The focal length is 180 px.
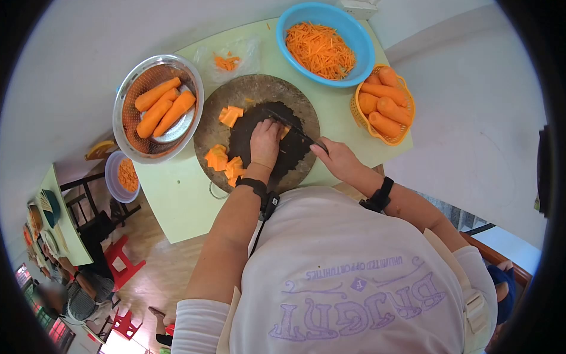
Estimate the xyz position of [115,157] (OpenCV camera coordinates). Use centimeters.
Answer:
(-97.6, -10.6, 72.7)

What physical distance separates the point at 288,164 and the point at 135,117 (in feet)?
1.635

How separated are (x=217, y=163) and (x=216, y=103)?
16.3 cm

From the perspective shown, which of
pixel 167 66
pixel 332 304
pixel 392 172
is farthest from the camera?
pixel 392 172

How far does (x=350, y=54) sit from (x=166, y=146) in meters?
0.634

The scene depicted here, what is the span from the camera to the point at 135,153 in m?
0.365

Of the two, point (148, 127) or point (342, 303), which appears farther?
point (148, 127)

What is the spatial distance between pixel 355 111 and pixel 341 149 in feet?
0.669

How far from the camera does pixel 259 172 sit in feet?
1.336

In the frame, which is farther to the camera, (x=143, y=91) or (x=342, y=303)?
(x=143, y=91)

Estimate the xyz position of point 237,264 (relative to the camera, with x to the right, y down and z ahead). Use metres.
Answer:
(-0.064, 0.128, 0.239)

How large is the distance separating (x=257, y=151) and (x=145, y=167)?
386 millimetres

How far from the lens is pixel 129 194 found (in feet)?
2.718

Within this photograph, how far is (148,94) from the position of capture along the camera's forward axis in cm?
38.0

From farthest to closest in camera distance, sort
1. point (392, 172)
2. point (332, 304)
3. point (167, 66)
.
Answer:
point (392, 172)
point (167, 66)
point (332, 304)

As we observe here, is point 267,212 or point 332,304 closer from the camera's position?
point 332,304

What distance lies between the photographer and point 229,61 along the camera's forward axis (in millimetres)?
433

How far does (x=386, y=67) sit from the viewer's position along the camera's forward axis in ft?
1.375

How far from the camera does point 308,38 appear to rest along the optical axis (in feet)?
1.279

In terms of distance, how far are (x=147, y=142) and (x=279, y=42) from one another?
1.536 ft

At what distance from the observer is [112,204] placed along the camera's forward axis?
3.250 ft

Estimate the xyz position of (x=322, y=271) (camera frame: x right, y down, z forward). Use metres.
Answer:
(0.042, 0.097, 0.167)

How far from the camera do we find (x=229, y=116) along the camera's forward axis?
1.427 ft
